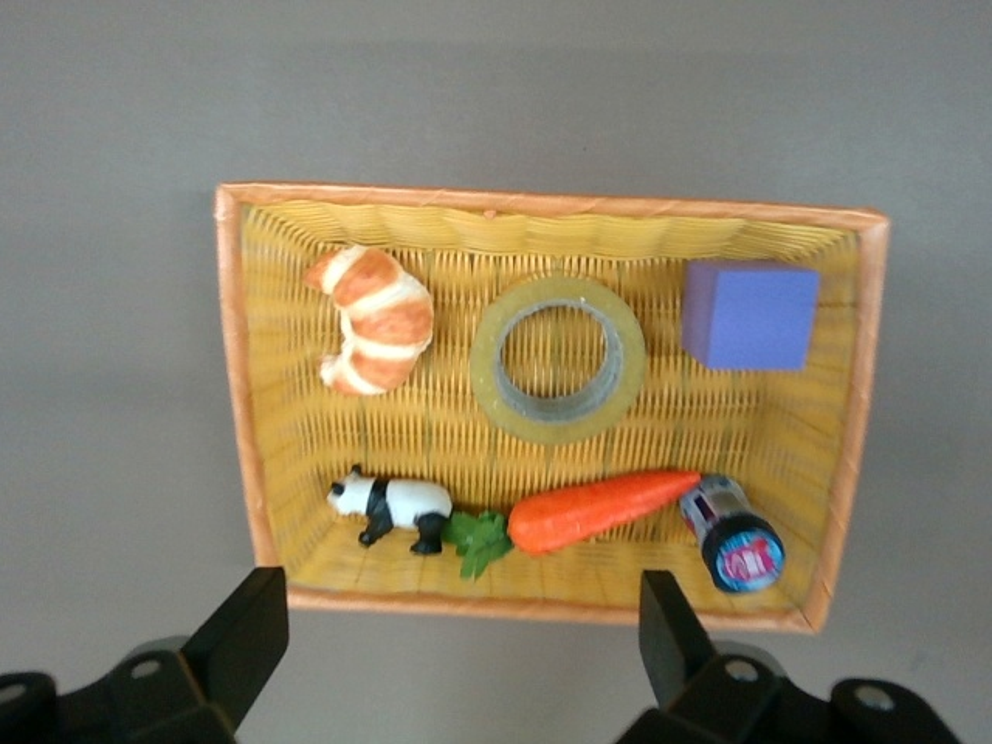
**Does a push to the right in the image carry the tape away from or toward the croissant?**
away from

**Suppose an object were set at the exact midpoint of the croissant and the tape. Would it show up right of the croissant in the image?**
yes

